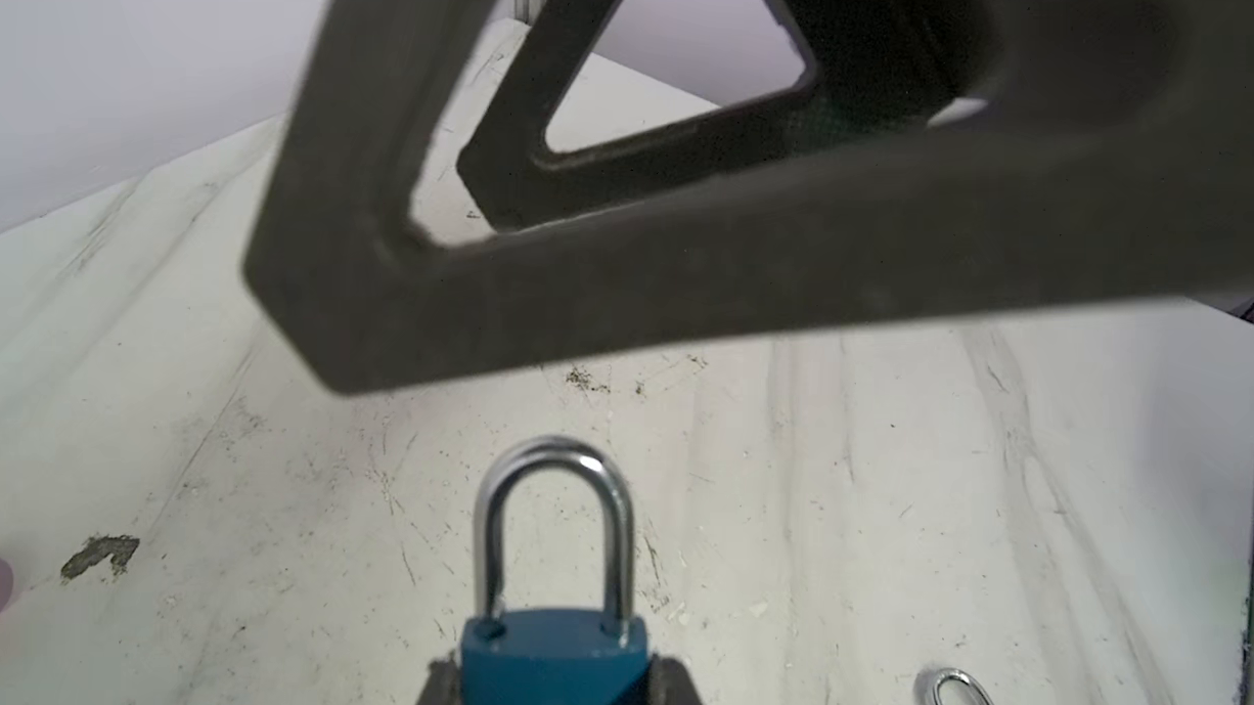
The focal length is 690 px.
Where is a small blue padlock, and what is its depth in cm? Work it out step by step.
Pixel: (554, 664)
Opposite edges: (462, 636), (645, 636)
Apparent size = 645 - 462 = 183 px
Real size ≈ 2.4 cm
Depth = focal length · real size / apparent size = 690 · 2.4 / 183 = 9.0 cm
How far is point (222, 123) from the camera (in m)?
0.592
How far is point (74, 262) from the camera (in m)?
0.463
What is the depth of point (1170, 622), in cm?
32.6
